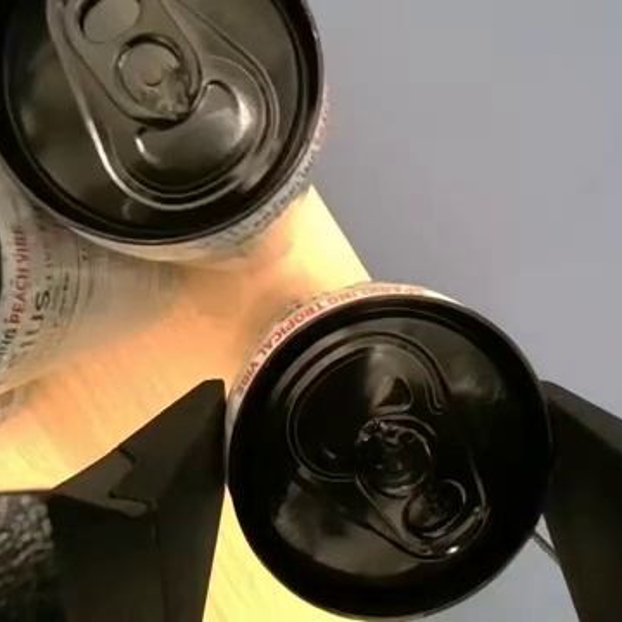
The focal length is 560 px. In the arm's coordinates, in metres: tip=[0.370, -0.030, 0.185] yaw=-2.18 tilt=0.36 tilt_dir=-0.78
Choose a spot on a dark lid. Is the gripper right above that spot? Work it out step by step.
Dark lid: at (387, 439)
Where the gripper would land: (389, 409)
Error right in the image ≈ -0.003 m
Error up in the image ≈ -0.003 m
Image right, in the arm's axes = (cos(yaw), sin(yaw)) = (cos(-2.18), sin(-2.18)) = (-0.572, -0.820)
Image up, in the arm's axes = (-sin(yaw), cos(yaw)) = (0.820, -0.572)
Move = error right × image right + error up × image up = -0.003 × (-0.572, -0.820) + (-0.003) × (0.820, -0.572) = (-0.001, 0.004) m
Goal = tip + move = (0.370, -0.030) + (-0.001, 0.004) = (0.369, -0.026) m
Distance to move = √((-0.001)² + 0.004²) = 0.004 m
Lined up (within 0.02 m)? 0.004 < 0.02, so yes
